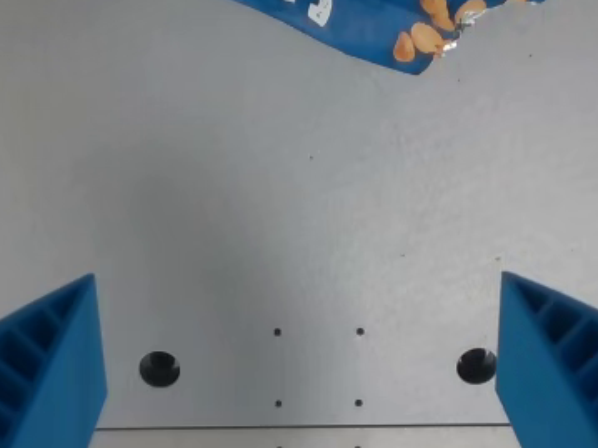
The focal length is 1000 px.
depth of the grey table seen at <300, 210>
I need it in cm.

The estimated depth of the grey table seen at <300, 210> from the camera is 41.6 cm.

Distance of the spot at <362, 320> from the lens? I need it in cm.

Looking through the camera, the spot at <362, 320> is about 43.5 cm away.

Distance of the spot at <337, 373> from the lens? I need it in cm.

Along the camera's viewing axis, the spot at <337, 373> is 44.4 cm out.

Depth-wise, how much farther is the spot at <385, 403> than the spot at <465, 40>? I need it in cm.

Seen from the camera, the spot at <385, 403> lies further off than the spot at <465, 40> by about 5.9 cm.

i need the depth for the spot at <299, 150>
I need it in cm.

The range from the camera to the spot at <299, 150> is 40.7 cm.

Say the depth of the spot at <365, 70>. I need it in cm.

By my estimate, the spot at <365, 70> is 39.5 cm from the camera.

